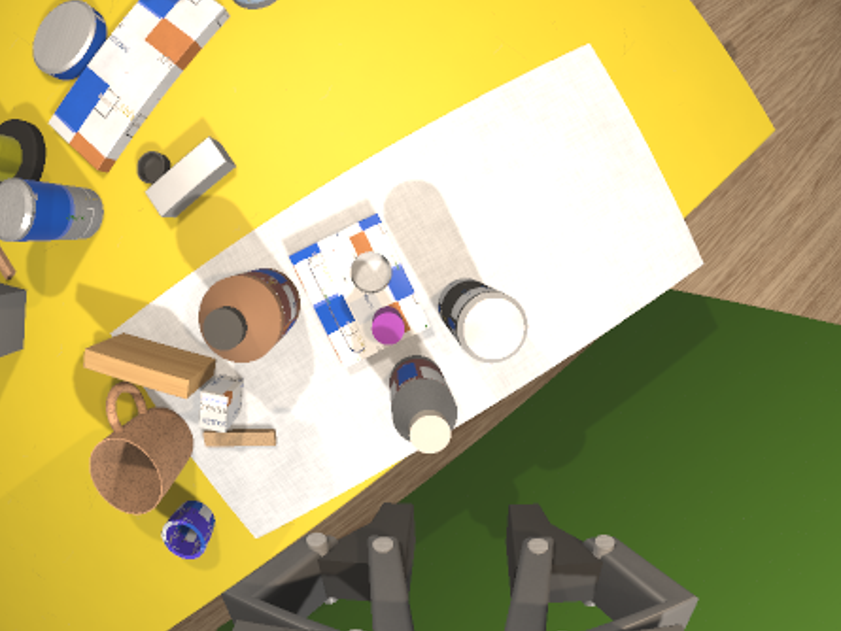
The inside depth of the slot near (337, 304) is 6mm.
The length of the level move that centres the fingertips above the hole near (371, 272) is 49mm.
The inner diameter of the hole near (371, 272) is 38mm.
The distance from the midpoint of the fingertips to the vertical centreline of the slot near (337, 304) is 60mm.
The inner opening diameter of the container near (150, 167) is 27mm.
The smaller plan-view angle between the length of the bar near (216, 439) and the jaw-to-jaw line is 2°.
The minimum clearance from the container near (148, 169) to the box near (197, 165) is 7mm.
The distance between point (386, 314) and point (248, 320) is 119mm.
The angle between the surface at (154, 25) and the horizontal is 0°.
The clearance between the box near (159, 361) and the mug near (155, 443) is 15mm.
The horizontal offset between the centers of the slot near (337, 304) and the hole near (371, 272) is 42mm.
